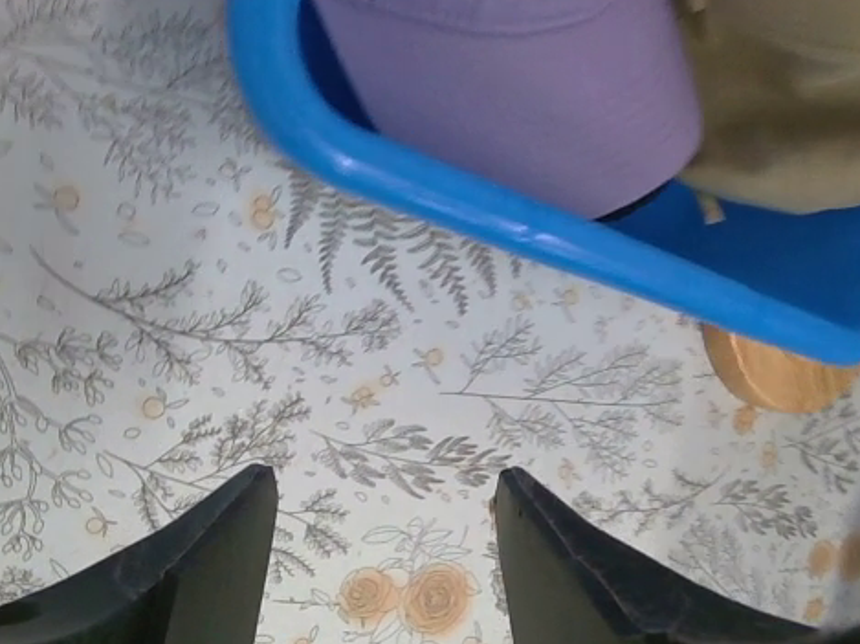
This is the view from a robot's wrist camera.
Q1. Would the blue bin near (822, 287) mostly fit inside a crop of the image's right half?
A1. yes

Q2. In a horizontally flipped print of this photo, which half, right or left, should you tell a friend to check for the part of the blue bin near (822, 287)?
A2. left

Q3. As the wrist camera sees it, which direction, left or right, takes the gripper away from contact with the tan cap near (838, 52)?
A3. left

